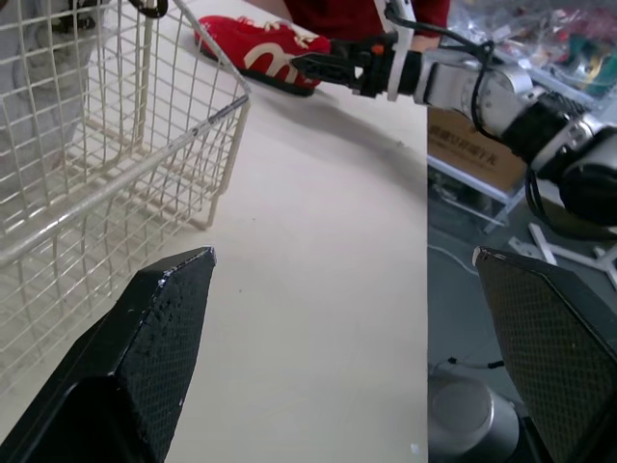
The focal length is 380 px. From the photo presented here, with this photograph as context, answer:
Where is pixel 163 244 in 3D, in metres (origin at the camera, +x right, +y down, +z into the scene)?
(-0.092, 0.008, 0.238)

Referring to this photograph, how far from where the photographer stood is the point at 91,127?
27.0 centimetres

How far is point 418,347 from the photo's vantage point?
0.263m

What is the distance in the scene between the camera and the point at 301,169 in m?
0.355

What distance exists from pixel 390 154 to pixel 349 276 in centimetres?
20.2

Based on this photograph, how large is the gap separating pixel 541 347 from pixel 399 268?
0.793 feet

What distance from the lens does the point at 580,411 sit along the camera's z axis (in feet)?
0.205

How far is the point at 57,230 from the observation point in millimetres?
128

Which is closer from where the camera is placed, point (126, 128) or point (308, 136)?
point (126, 128)

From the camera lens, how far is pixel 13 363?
0.525ft

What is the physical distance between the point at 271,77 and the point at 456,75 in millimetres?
194

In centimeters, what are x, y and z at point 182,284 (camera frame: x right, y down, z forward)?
(-2.7, 1.1, 7.9)

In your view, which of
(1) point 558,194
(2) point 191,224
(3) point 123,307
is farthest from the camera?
(1) point 558,194

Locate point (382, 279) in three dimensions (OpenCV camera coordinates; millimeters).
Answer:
(55, 37, 296)

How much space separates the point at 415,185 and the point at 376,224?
9.7cm

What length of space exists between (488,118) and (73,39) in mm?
341

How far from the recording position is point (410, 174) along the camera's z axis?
1.388 ft

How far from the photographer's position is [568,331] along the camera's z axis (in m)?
0.066

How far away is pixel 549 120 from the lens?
0.337 meters

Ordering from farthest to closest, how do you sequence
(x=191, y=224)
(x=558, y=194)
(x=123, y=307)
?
(x=558, y=194) → (x=191, y=224) → (x=123, y=307)

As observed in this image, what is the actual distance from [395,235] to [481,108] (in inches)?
6.07

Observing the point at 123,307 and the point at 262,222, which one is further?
the point at 262,222

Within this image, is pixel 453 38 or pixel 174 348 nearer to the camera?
pixel 174 348
